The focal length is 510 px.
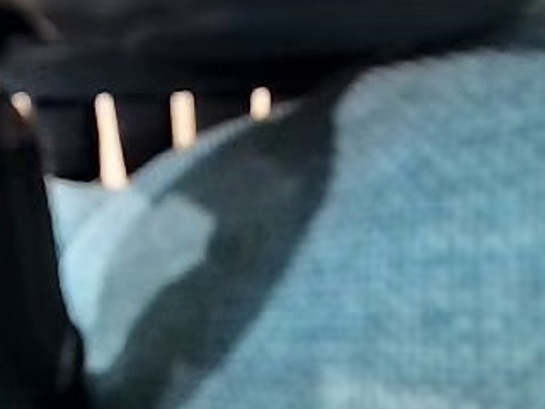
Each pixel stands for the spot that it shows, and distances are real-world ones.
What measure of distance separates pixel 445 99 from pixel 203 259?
48 mm

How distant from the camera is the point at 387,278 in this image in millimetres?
79

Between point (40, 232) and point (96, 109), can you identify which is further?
point (96, 109)

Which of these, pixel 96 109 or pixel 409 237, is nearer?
pixel 409 237

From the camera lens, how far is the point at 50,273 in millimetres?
72

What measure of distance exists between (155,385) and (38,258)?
0.04 meters

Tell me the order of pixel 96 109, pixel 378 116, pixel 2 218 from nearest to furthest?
pixel 2 218, pixel 378 116, pixel 96 109

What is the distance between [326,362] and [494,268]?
2.7 centimetres

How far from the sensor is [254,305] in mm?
88

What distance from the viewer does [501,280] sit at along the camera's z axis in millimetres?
72

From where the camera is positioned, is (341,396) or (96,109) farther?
(96,109)

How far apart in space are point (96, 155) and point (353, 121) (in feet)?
0.21

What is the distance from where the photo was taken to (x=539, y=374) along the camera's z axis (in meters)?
0.07

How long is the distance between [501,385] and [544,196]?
25 millimetres

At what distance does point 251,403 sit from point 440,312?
0.107 feet

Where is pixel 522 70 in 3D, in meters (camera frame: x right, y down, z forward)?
(0.035, -0.019, 0.078)

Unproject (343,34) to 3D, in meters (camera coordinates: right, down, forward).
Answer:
(0.009, -0.022, 0.067)

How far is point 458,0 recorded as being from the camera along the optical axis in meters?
0.06

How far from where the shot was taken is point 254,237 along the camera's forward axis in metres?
0.09

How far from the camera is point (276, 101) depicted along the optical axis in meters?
0.10

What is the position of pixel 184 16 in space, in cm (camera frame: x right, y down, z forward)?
(-1.0, -2.1, 5.7)

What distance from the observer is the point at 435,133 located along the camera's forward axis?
0.262 feet

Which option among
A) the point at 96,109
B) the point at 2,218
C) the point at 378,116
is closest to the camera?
the point at 2,218
